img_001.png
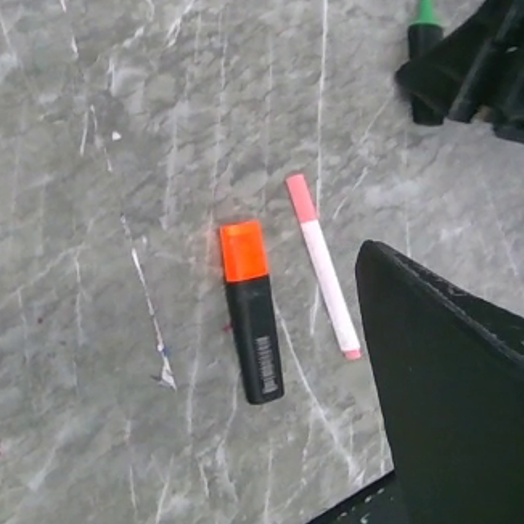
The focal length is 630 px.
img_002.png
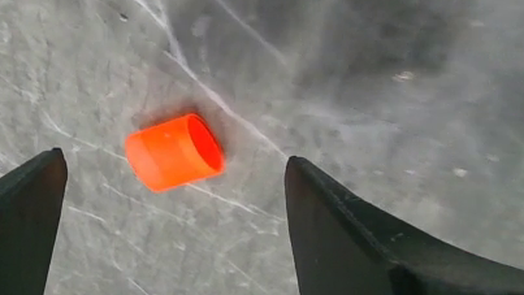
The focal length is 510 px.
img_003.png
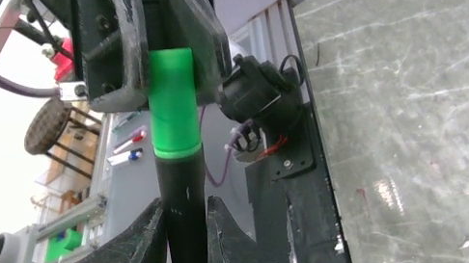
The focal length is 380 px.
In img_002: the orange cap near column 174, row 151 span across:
1.3 in
